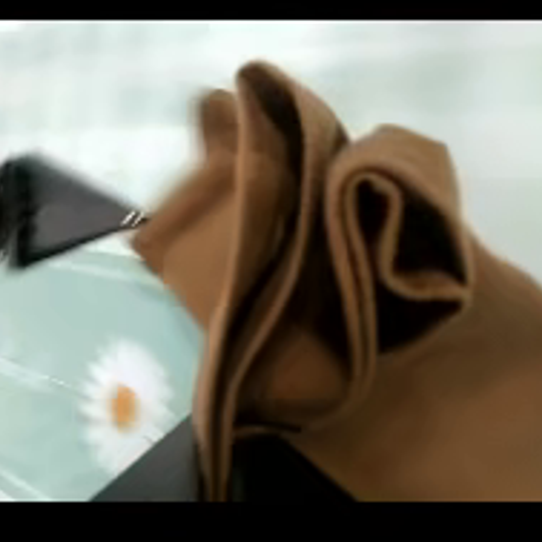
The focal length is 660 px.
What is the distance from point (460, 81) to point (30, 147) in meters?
0.47

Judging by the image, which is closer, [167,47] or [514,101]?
[514,101]

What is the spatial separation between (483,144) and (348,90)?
10.7 cm

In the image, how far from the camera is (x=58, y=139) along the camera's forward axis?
0.67 m

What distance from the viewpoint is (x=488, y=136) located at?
405 millimetres

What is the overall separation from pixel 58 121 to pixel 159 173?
17.3cm

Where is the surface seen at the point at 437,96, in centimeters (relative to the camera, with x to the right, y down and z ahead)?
(10.4, -11.0, 42.9)

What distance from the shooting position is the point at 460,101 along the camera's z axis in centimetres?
41.9

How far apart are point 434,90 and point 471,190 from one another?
0.07 metres

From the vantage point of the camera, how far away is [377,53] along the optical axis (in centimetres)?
45.9

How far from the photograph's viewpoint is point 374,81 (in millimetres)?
457

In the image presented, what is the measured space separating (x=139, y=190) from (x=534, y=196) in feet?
1.09

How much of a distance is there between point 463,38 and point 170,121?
0.822 ft

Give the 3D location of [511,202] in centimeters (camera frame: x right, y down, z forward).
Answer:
(13.6, -3.9, 39.0)

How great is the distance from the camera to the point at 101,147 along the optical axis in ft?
2.04

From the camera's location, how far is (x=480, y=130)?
408 mm

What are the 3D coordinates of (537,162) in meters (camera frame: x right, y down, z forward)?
(0.148, -0.060, 0.385)

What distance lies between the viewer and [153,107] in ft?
1.92

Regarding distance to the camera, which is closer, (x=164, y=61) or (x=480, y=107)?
(x=480, y=107)

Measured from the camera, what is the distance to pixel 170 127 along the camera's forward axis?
568 mm
